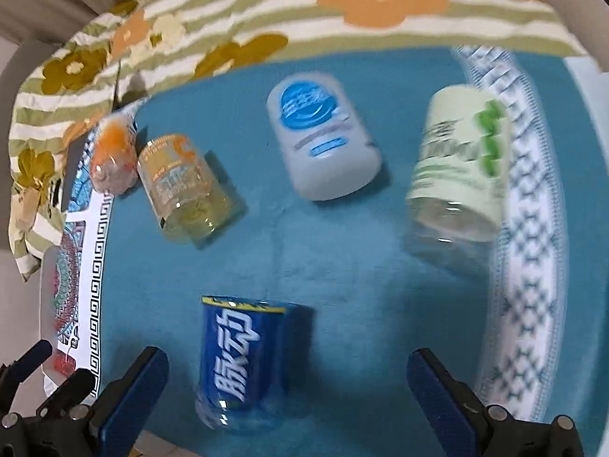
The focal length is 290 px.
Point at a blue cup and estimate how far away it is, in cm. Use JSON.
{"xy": [241, 391], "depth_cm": 15.6}
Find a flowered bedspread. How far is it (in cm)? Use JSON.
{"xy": [190, 41], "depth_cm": 57.1}
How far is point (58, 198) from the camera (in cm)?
69.9
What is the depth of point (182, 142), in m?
0.212
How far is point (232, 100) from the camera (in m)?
0.256
